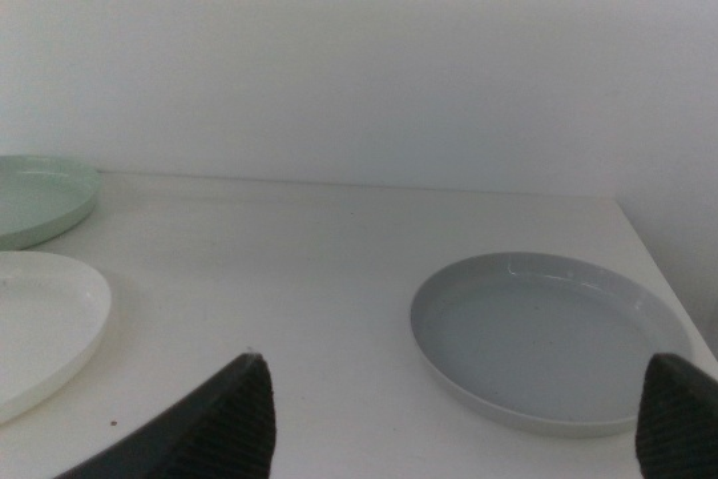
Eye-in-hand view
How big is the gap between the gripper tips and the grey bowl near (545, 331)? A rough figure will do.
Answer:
Distance from the fingertips to the grey bowl near (545, 331): 12 in.
